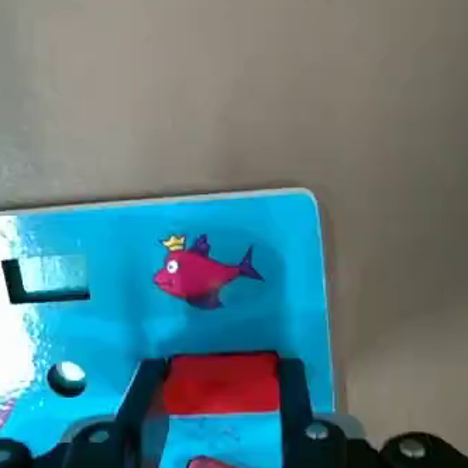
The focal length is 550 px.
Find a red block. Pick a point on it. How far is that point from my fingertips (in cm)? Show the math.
Where the fingertips would meet: at (225, 382), depth ≈ 15.6 cm
Red block: at (223, 384), depth ≈ 14.9 cm
Ahead = object depth - fingertip depth = 14.9 - 15.6 = -0.7 cm
Right of the fingertips ≈ 0.0 cm
Down from the fingertips ≈ -0.2 cm
Distance = √(ahead² + right² + down²) = √((-0.7)² + 0.0² + (-0.2)²) = 0.7 cm
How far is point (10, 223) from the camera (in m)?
0.155
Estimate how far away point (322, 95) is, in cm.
14.4
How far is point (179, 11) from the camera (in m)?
0.141
